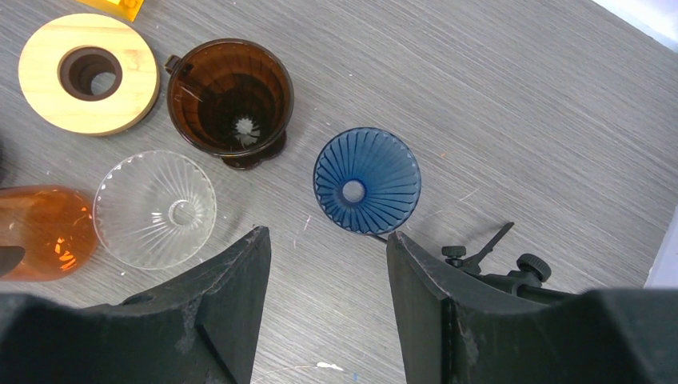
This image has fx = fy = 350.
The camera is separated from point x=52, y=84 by 0.33 m.
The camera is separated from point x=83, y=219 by 0.31 m.
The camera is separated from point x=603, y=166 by 0.42 m.
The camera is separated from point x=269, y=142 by 0.29 m.
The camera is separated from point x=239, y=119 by 0.37 m.
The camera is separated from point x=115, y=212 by 0.29 m.
